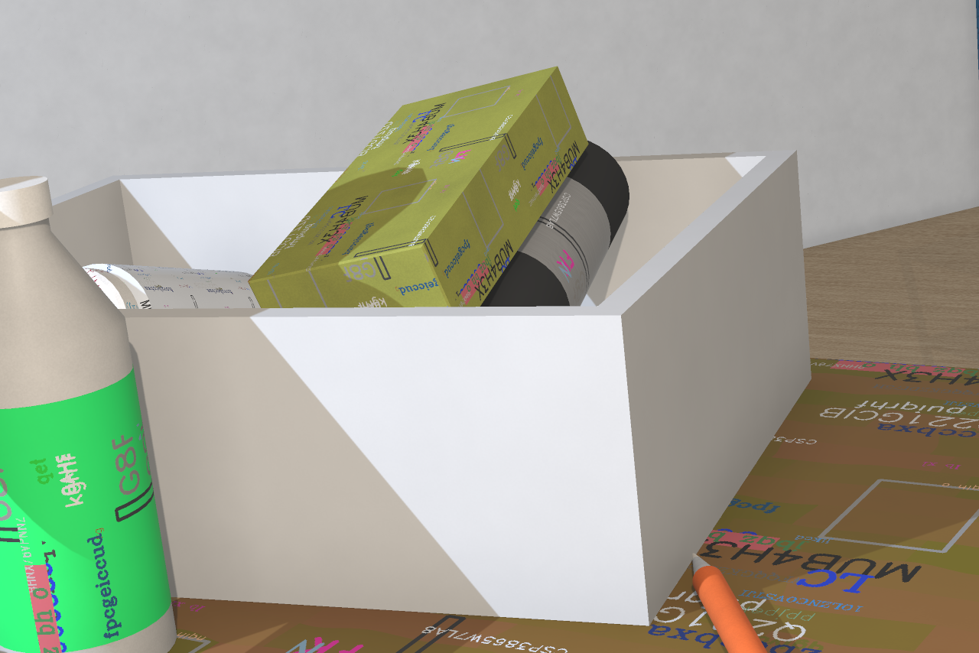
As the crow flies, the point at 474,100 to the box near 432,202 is twelve centimetres.
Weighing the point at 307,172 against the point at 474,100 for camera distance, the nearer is the point at 474,100.
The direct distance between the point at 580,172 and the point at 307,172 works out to nineteen centimetres.
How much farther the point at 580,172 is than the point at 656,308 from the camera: nineteen centimetres.
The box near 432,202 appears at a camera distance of seventy-eight centimetres.
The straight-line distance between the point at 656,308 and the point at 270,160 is two hundred seventy-four centimetres.
